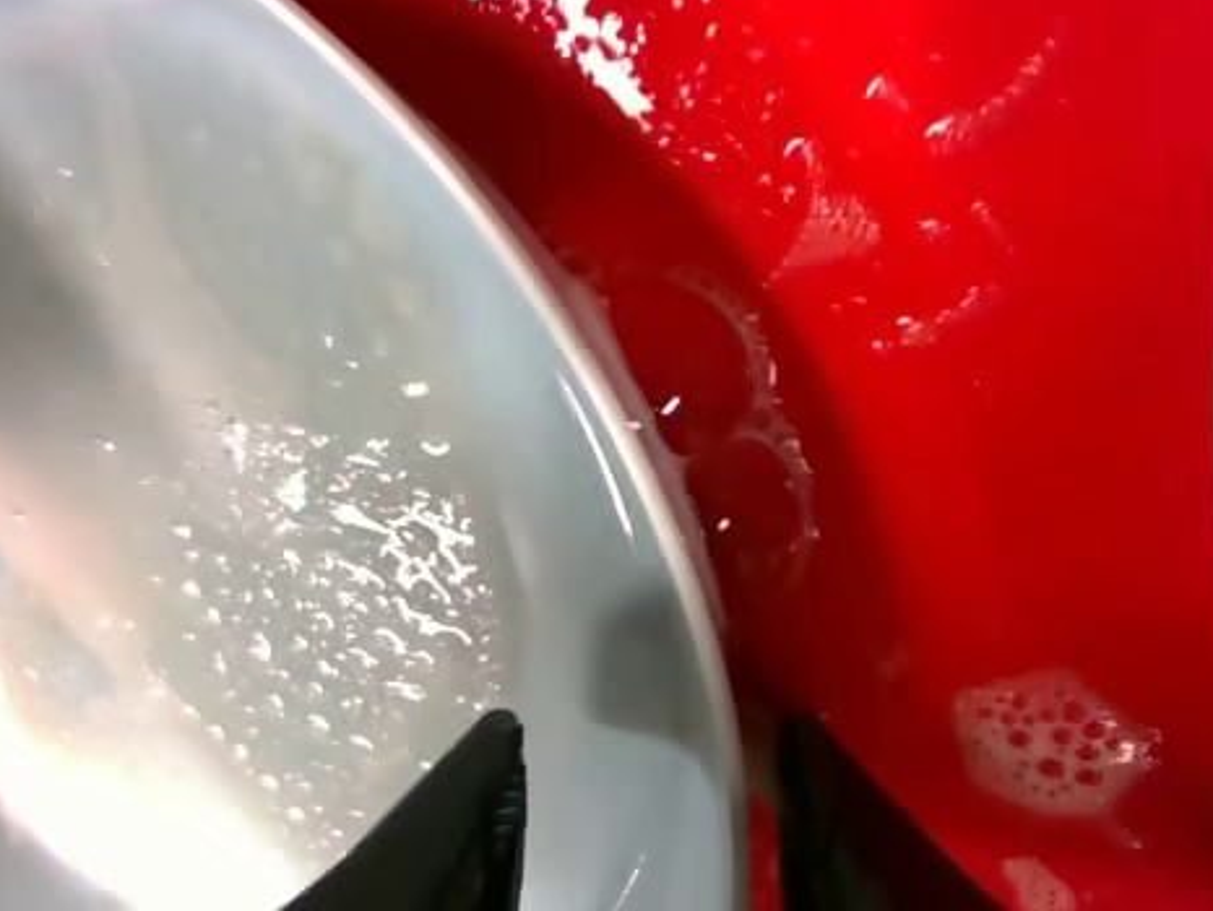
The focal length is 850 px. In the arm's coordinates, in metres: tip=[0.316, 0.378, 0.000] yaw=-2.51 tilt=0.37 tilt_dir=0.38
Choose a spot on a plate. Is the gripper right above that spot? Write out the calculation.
Plate: at (141, 498)
Where the gripper would land: (655, 738)
Offset right in the picture ≈ -0.078 m
Offset up in the picture ≈ 0.016 m
Picture right, in the arm's axes = (cos(yaw), sin(yaw)) = (cos(-2.51), sin(-2.51)) = (-0.807, -0.590)
Picture up, in the arm's axes = (-sin(yaw), cos(yaw)) = (0.590, -0.807)
Move = offset right * picture right + offset up * picture up = -0.078 * (-0.807, -0.590) + 0.016 * (0.590, -0.807) = (0.072, 0.033) m
Goal = tip + move = (0.316, 0.378) + (0.072, 0.033) = (0.388, 0.411) m
Length of the move = sqrt(0.072^2 + 0.033^2) = 0.079 m
Lined up (within 0.02 m)? 0.079 >= 0.02, so no
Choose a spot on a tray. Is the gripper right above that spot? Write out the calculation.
Tray: at (998, 365)
Where the gripper would land: (655, 738)
Offset right in the picture ≈ 0.031 m
Offset up in the picture ≈ 0.047 m
Picture right, in the arm's axes = (cos(yaw), sin(yaw)) = (cos(-2.51), sin(-2.51)) = (-0.807, -0.590)
Picture up, in the arm's axes = (-sin(yaw), cos(yaw)) = (0.590, -0.807)
Move = offset right * picture right + offset up * picture up = 0.031 * (-0.807, -0.590) + 0.047 * (0.590, -0.807) = (0.003, -0.056) m
Goal = tip + move = (0.316, 0.378) + (0.003, -0.056) = (0.319, 0.322) m
Length of the move = sqrt(0.003^2 + (-0.056)^2) = 0.056 m
Lined up (within 0.02 m)? 0.056 >= 0.02, so no
